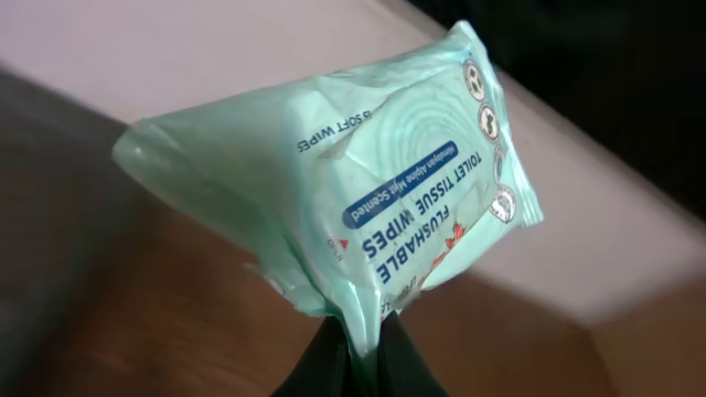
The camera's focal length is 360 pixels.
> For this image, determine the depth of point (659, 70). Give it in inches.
around 21.6 in
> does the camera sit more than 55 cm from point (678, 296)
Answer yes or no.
yes
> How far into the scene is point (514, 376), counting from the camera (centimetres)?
around 72.7 cm
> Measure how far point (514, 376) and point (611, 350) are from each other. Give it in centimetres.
around 44.9 cm
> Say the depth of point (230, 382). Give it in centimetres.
around 43.3 cm
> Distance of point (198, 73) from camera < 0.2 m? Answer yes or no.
no
